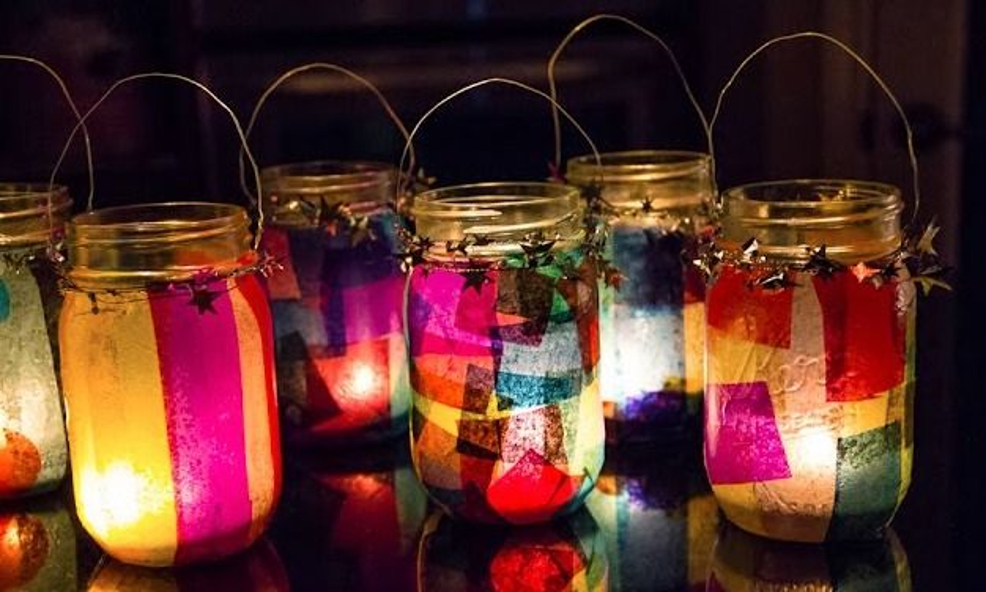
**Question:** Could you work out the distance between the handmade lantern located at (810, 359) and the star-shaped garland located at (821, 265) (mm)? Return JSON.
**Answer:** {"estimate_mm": 36}

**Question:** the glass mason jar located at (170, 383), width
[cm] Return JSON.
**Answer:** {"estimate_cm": 7.7}

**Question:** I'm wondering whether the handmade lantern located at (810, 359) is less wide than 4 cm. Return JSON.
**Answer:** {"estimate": false}

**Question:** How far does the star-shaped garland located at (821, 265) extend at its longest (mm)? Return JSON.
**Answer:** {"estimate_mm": 96}

